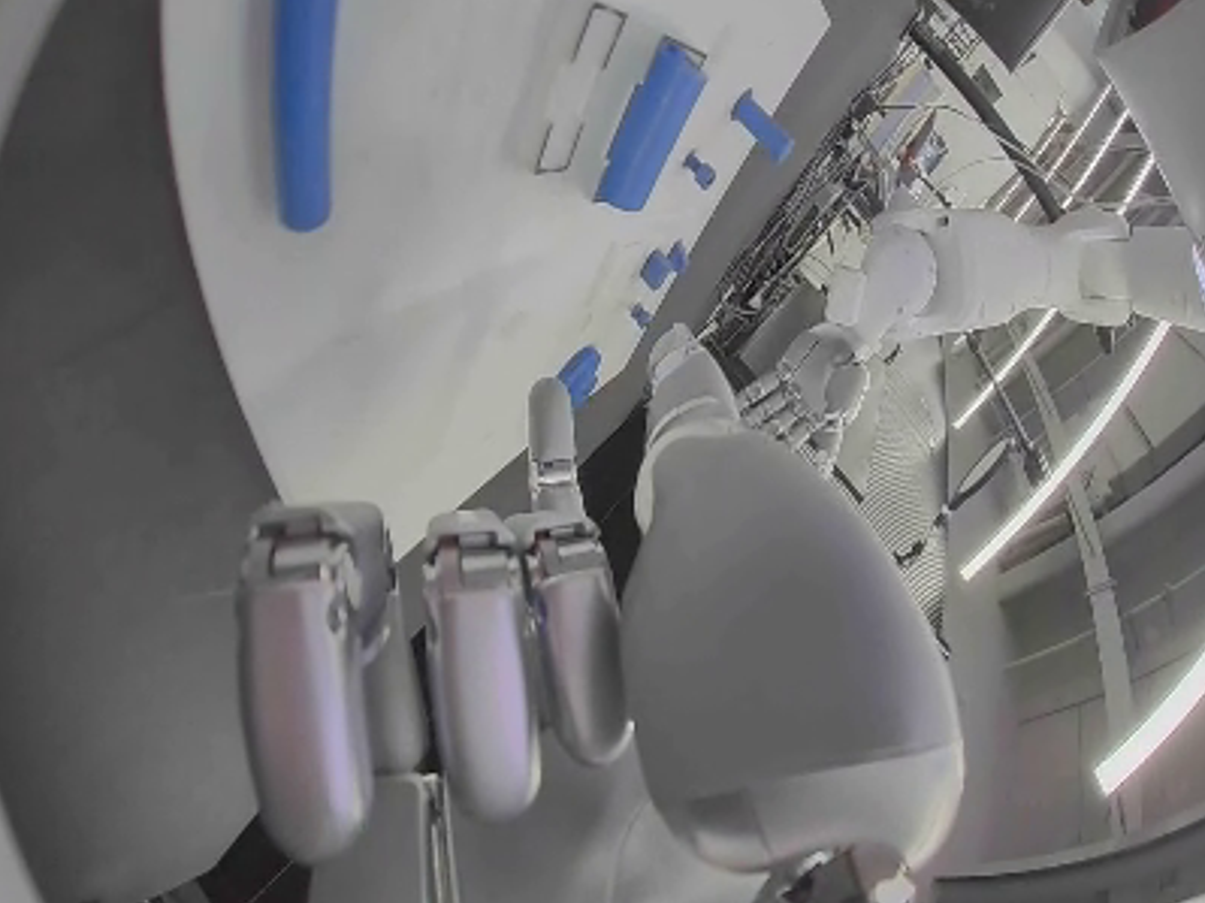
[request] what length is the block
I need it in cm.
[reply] 6.4
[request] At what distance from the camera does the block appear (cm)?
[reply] 14.4
